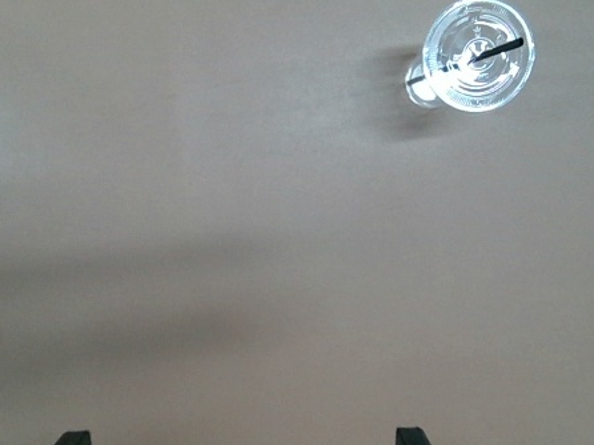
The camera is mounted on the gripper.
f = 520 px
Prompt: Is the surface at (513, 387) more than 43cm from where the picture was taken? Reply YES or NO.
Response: YES

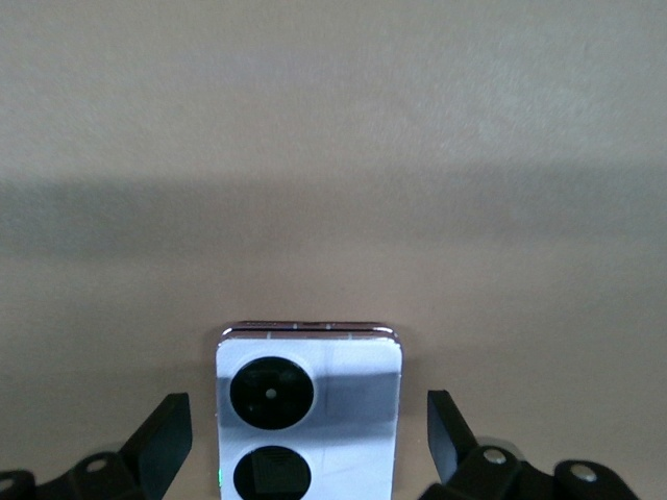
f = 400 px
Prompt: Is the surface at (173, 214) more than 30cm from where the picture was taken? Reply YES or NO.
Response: NO

